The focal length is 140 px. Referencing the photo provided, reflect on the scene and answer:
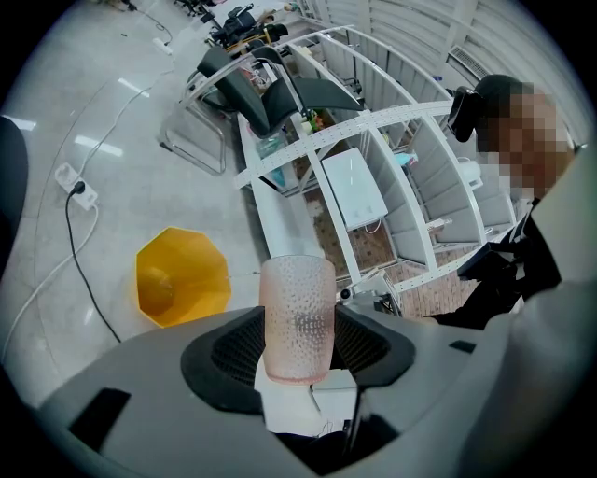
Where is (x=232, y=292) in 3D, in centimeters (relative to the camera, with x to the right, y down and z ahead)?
(-35.4, 29.8, 68.6)

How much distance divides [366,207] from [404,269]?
92.2cm

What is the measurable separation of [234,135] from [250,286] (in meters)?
1.38

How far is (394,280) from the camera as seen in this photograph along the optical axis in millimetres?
1189

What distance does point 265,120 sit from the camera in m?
0.61

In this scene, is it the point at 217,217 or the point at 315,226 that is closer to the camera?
the point at 217,217

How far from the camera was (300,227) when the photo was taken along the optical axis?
4.699 feet

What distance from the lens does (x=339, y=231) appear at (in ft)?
2.47

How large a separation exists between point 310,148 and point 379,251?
43.15 inches

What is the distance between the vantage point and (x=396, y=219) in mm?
943

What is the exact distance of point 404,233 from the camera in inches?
34.71

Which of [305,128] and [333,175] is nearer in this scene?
[333,175]

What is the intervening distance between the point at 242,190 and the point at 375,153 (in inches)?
41.48

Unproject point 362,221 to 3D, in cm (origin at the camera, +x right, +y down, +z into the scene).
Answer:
(35.5, -8.6, 75.0)

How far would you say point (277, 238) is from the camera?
951 millimetres

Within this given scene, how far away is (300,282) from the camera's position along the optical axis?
0.11 metres

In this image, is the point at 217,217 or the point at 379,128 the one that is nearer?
the point at 217,217

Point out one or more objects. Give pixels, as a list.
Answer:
- bin [180, 276]
- cup [297, 317]
